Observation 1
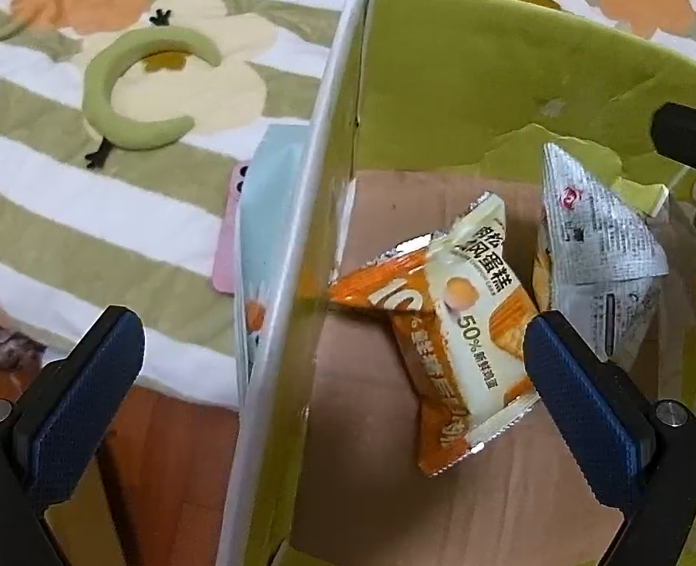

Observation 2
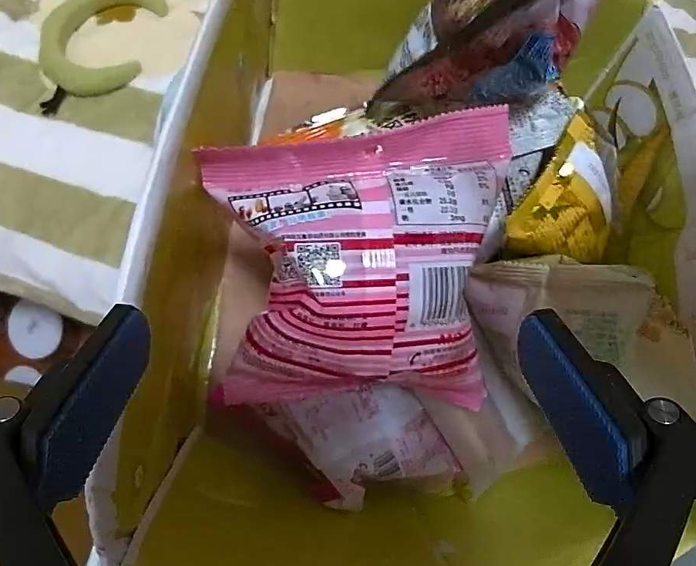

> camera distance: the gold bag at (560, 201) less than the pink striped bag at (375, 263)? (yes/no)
No
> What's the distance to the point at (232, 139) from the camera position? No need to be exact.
22 cm
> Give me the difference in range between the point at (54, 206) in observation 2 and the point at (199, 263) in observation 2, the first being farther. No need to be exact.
24 cm
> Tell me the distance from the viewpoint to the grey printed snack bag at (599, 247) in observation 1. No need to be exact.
20 cm
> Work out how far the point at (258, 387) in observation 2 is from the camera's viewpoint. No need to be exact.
19 cm
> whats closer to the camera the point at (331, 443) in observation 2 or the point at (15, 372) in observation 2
The point at (331, 443) in observation 2
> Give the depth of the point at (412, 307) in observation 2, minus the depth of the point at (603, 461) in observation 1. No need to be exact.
8 cm
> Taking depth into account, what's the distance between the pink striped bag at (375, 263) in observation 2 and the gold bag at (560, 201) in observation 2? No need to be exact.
10 cm
